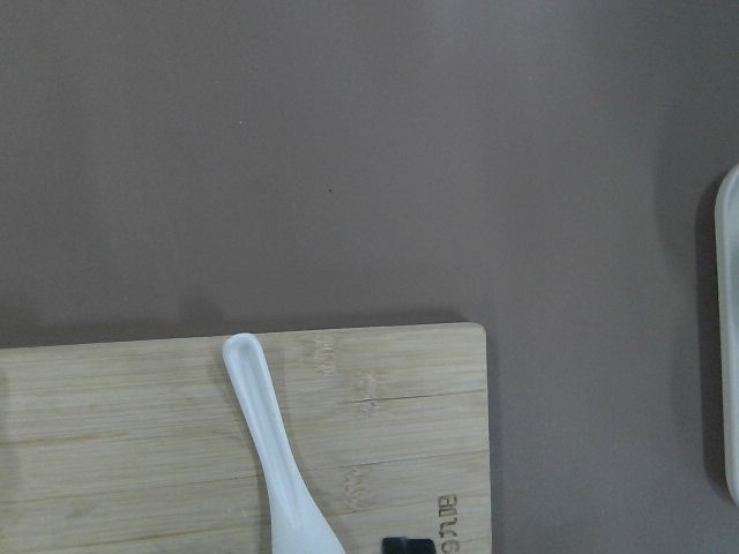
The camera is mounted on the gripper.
<question>How far does pixel 81,308 sit from pixel 275,259 (centimetres)?</question>
<answer>About 9.0cm.</answer>
<question>Report the point-to-point distance between pixel 619,485 and pixel 240,389. Give it in centimetres.</question>
<answer>About 22.3cm.</answer>
<question>In this image, is pixel 275,259 over 60cm away from the camera? Yes or no?</question>
<answer>No.</answer>
<question>what depth is pixel 81,308 at
Give it in centimetres.</question>
<answer>About 24.4cm.</answer>
<question>What distance separates pixel 288,345 from pixel 667,469 (centimetres)?</question>
<answer>About 23.7cm.</answer>
<question>How far off is pixel 667,469 from whoever took this picture (centimetres)?</question>
<answer>About 31.5cm.</answer>
<question>Compute the depth of pixel 374,484 in camera coordinates. Give it in centimetres.</question>
<answer>About 26.0cm.</answer>
